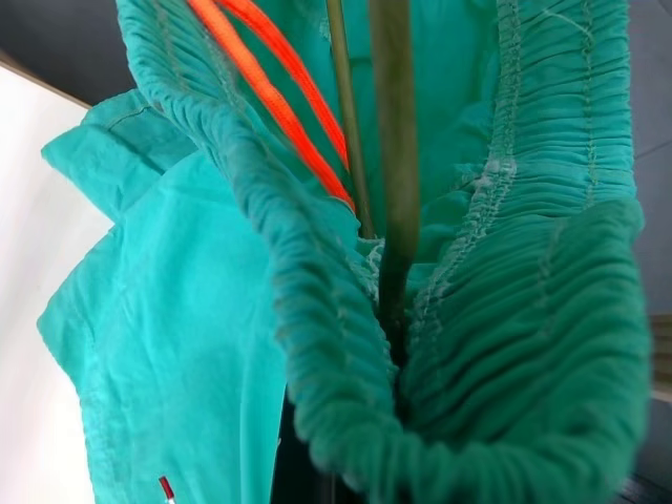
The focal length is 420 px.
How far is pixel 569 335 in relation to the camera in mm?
80

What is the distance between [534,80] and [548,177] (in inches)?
1.35

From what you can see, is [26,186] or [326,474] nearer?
[326,474]

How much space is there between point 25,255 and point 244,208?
0.311 meters

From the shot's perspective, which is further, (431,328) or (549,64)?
(549,64)

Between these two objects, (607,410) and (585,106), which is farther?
(585,106)

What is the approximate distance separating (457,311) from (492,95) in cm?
8.5

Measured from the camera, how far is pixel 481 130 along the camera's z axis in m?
0.129

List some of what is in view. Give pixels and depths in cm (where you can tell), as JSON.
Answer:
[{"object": "gathered waistband", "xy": [315, 315], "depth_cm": 6.5}, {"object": "wire hanger", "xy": [350, 127]}]

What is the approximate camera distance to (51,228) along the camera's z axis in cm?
30.3

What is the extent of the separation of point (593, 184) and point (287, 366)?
9.3 cm

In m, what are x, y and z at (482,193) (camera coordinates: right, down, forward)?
(0.041, -0.016, 0.112)

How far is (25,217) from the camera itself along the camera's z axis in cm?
30.5

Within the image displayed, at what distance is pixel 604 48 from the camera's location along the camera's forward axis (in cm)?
11.2

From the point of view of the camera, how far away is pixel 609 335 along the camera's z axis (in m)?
0.076

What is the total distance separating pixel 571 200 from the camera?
0.103 meters

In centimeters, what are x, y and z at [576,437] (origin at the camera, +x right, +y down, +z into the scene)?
(3.8, 2.9, 6.3)

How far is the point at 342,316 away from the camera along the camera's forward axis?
0.067m
